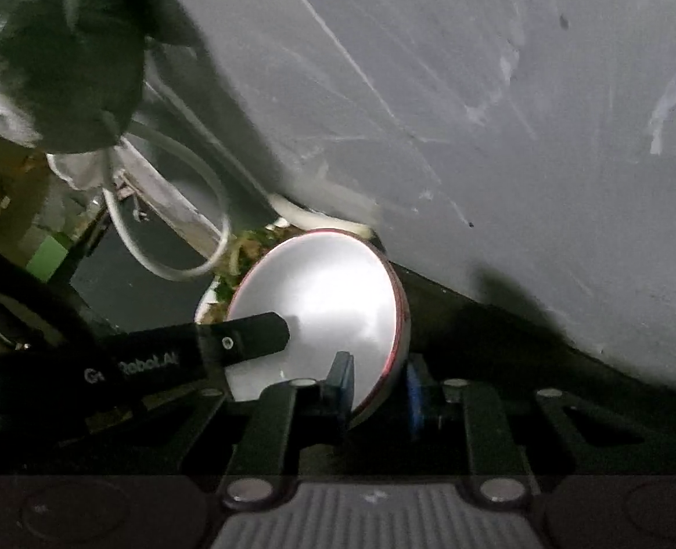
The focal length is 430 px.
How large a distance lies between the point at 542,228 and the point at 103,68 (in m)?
0.346

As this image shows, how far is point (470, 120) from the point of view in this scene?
0.133 meters

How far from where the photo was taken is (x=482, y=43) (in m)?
0.097

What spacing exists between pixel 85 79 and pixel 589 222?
14.26 inches

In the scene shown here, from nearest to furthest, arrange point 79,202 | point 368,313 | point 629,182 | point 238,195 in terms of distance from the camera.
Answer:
1. point 629,182
2. point 368,313
3. point 238,195
4. point 79,202

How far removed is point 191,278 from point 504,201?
0.593 m

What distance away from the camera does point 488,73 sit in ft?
0.348

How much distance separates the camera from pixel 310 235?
0.171m

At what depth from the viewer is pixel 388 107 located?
16.5cm

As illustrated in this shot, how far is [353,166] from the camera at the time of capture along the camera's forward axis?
256mm

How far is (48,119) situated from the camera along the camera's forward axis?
29.2 centimetres

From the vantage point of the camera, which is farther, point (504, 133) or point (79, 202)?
point (79, 202)

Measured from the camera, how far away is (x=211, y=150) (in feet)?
2.091

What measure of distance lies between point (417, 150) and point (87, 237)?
192.6cm

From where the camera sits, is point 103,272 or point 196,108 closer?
point 196,108

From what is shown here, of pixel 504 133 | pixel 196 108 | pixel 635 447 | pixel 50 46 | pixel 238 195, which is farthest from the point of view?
pixel 238 195

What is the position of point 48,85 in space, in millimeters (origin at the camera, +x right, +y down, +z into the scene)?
(-231, -143, 256)

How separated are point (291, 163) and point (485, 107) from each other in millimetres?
263

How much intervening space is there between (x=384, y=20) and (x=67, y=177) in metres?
0.507

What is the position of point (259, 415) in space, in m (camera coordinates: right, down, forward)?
(-0.016, 0.029, 0.084)

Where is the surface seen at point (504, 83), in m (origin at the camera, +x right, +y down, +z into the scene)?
(0.046, -0.053, 0.104)

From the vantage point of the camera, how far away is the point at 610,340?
177 mm

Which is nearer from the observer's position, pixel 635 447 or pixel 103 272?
pixel 635 447
